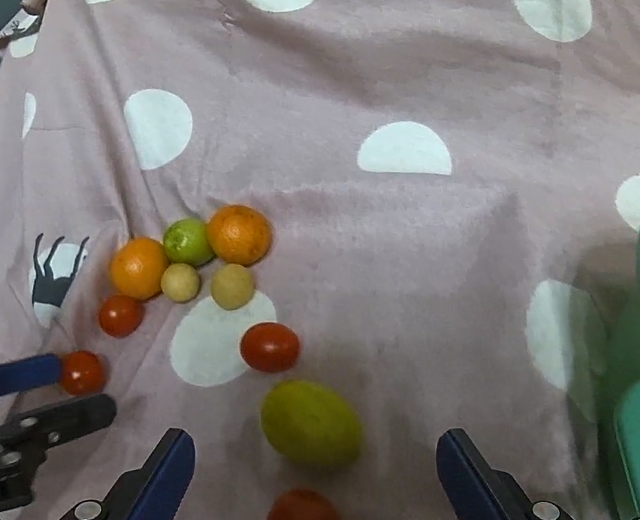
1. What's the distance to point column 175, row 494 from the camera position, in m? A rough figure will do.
0.08 m
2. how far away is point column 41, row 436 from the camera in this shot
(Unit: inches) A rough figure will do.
5 in
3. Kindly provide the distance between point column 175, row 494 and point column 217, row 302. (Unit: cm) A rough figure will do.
15 cm
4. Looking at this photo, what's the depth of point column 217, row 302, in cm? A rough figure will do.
23 cm
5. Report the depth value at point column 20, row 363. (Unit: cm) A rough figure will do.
17 cm
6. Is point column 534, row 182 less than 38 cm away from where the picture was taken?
Yes
